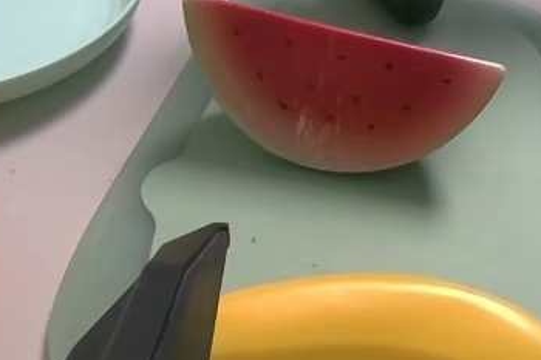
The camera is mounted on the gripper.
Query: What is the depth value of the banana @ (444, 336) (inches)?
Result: 7.7 in
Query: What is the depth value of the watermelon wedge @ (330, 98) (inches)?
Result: 9.8 in
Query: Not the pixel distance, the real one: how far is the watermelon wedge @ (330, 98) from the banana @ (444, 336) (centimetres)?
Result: 11.0 cm
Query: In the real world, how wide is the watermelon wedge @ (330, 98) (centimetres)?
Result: 6.1 cm
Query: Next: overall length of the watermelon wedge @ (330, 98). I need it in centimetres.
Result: 10.9 cm
